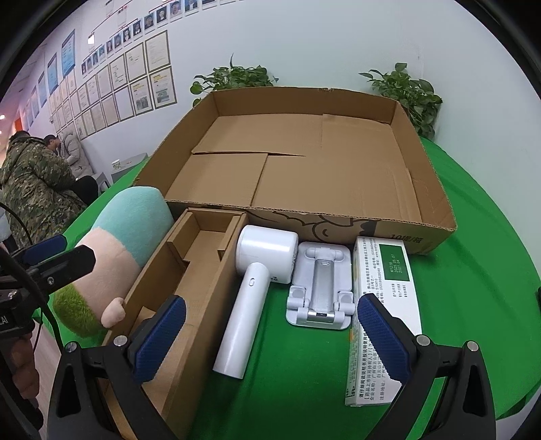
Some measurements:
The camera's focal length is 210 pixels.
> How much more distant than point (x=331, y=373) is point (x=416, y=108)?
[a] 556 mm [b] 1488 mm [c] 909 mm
a
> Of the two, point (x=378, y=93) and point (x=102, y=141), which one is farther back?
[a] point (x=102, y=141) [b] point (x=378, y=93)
a
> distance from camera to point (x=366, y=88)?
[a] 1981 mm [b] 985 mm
b
